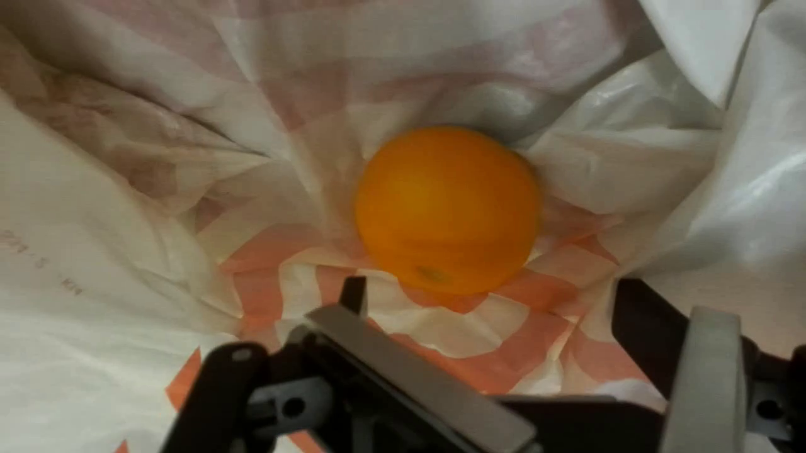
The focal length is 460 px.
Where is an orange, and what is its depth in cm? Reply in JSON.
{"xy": [446, 208], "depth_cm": 18.5}
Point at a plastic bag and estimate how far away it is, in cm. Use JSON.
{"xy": [660, 164], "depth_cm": 17.1}
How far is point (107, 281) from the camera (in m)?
0.15
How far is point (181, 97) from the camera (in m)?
0.20
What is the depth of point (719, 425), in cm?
7.8
